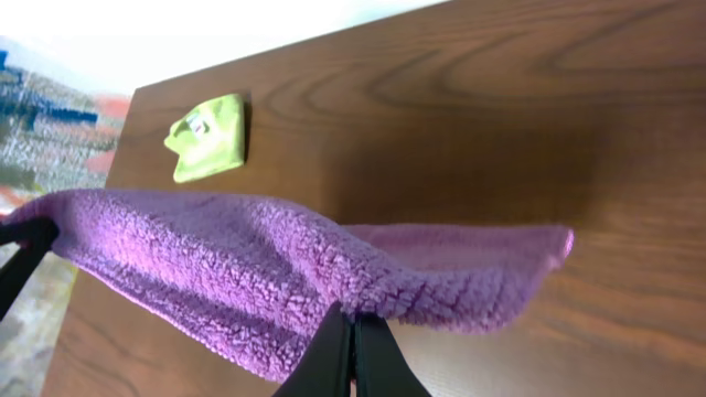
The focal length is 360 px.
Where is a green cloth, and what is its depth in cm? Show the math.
Pixel: (206, 136)
Endpoints: (198, 105), (216, 172)
Apparent size = √((216 - 198)² + (172 - 105)²) = 69 px
Physical size ≈ 11.7 cm
Depth = focal length × physical size / apparent size = 360 × 11.7 / 69 = 61.0 cm
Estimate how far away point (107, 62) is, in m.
0.852
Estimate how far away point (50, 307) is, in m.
0.991
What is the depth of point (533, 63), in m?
0.350
